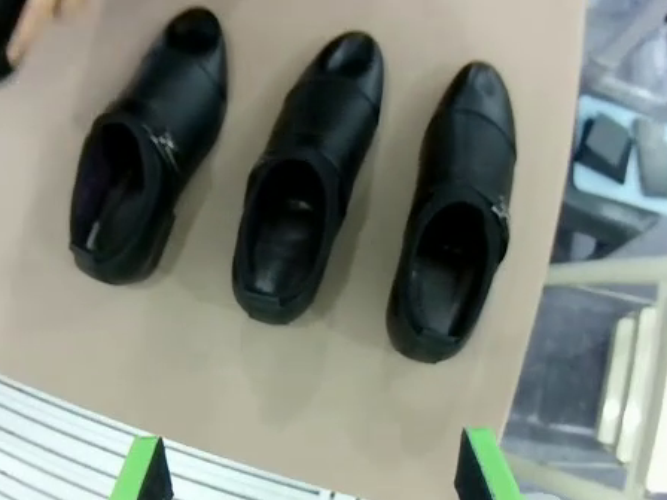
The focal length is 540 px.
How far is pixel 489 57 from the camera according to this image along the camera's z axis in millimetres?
501

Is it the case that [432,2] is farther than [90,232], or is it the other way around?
[432,2]

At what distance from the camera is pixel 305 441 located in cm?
45.3

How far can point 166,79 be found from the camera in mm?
444

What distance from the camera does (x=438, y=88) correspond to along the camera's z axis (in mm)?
496

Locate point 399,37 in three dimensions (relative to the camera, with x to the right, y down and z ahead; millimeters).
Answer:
(66, -208, 503)

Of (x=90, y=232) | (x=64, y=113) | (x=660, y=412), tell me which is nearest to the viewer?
(x=90, y=232)

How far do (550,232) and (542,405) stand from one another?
996 millimetres

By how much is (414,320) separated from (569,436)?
46.18 inches

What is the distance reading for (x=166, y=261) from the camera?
0.47 meters

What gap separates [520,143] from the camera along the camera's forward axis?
489 millimetres

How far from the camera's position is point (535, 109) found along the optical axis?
495 millimetres

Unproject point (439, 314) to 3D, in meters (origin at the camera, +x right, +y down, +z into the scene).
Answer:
(0.083, 0.050, 0.414)

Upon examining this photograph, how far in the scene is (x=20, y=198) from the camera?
48.2 centimetres

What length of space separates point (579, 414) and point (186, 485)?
112.6cm

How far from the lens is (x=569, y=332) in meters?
1.34

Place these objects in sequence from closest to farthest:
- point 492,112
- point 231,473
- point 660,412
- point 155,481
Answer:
point 155,481, point 492,112, point 231,473, point 660,412

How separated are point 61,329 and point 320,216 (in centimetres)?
26.7

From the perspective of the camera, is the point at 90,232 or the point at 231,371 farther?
the point at 231,371

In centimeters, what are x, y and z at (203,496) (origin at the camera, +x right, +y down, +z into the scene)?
(-15.0, 28.5, 57.1)

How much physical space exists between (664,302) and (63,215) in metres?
0.81

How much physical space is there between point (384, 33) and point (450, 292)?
262mm

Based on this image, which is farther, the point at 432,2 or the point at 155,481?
the point at 432,2
